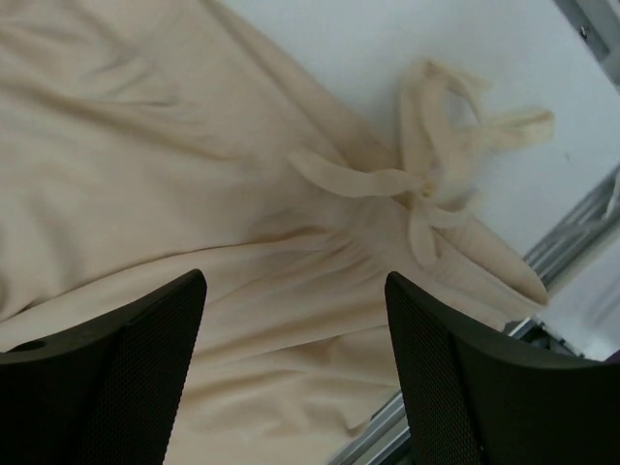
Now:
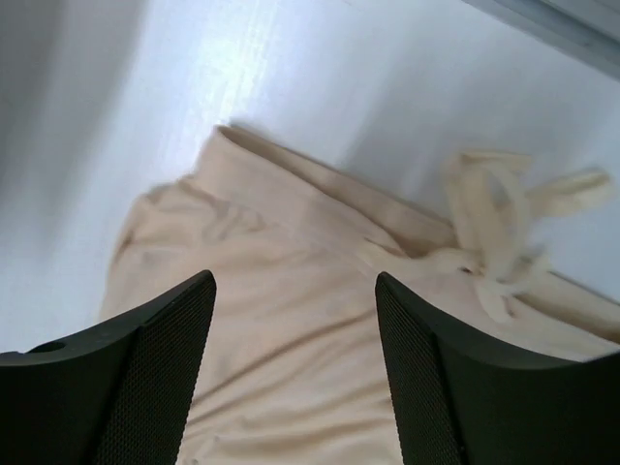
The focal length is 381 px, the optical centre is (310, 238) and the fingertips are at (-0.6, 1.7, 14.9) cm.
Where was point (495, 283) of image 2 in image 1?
[430, 218]
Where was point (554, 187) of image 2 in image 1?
[504, 119]
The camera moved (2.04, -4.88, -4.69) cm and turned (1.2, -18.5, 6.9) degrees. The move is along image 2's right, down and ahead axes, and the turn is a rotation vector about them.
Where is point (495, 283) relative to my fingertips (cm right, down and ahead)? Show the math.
Match in image 1: (430, 218)
Lens distortion: small
Without the rotation = (430, 218) rotated by (-1.2, 18.5, -6.9) degrees = (582, 198)
Shift in x = 582 - 495 = 87 px
Pixels from centre = 582 - 310 = 272 px
Depth = (focal length * move right - pixels from centre * move ahead) / shift = (381 * 2.04 - 272 * (-4.69)) / 87 = (777.24 - (-1275.68)) / 87 = 2052.92 / 87 = 23.6 cm
Right of the camera = (x - centre x) * depth / focal length = (495 - 310) * 23.6 / 381 = 11.5 cm
Down from the camera = (y - centre y) * depth / focal length = (283 - 238) * 23.6 / 381 = 2.8 cm
Offset = (right, down, depth) - fingertips = (11.5, 2.8, 23.6) - (-0.6, 1.7, 14.9) = (12.1, 1.1, 8.7) cm
Would closing now pinch that exact spot? no
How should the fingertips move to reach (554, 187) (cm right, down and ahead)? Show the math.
Match in image 1: (504, 119)
Lens distortion: small
Without the rotation = (504, 119) rotated by (-1.2, 18.5, -6.9) degrees = (672, 62)
Shift in y = 62 - 187 = -125 px
Pixels from centre = 62 - 238 = -176 px
Depth = (focal length * move down - pixels from centre * move ahead) / shift = (381 * (-4.88) - (-176) * (-4.69)) / (-125) = (-1859.28 - 825.44) / (-125) = -2684.72 / (-125) = 21.5 cm
Right of the camera ~ 14.0 cm
Down from the camera ~ -2.9 cm
Offset = (right, down, depth) - fingertips = (14.0, -2.9, 21.5) - (-0.6, 1.7, 14.9) = (14.6, -4.6, 6.6) cm
Would closing now pinch that exact spot? no
